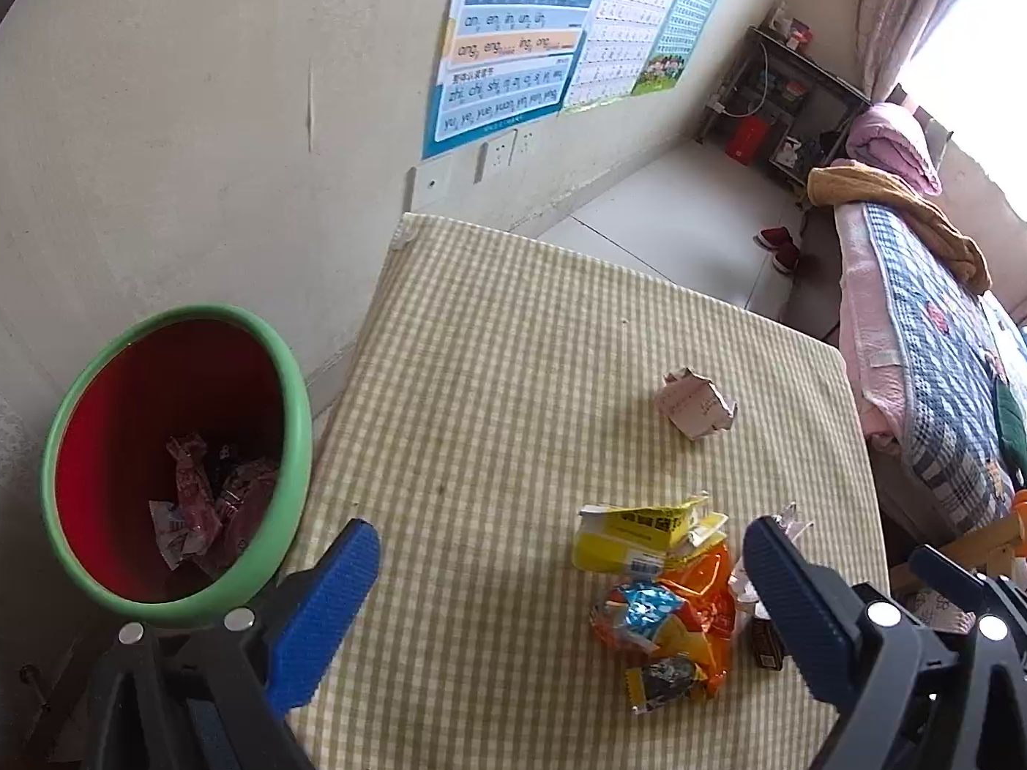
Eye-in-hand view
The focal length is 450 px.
the yellow packet vs the checked table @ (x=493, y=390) farther:
checked table
depth at the crumpled pink paper (m):
0.369
camera-nearest of the dark shelf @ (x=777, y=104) and the orange bag:
orange bag
